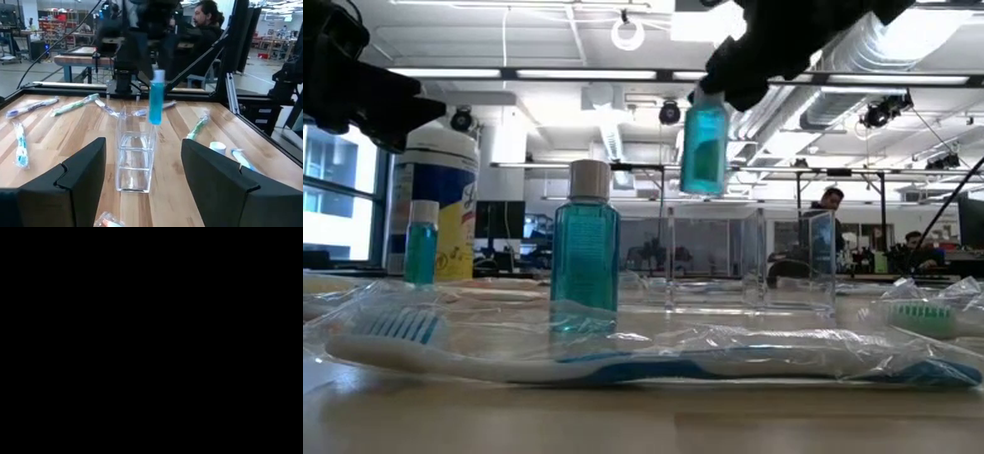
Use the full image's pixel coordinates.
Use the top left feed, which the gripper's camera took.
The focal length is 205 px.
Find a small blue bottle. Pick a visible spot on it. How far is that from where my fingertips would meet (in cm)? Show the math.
Where the fingertips would meet: at (145, 151), depth ≈ 11.0 cm
Small blue bottle: at (156, 97), depth ≈ 33.6 cm
Forward = object depth - fingertip depth = 33.6 - 11.0 = 22.6 cm
Right of the fingertips ≈ 3.9 cm
Down from the fingertips ≈ -4.9 cm
Distance = √(forward² + right² + down²) = √(22.6² + 3.9² + (-4.9)²) = 23.5 cm
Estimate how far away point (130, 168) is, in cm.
37.4
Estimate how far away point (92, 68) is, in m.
2.011
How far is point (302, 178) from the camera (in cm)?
37.7
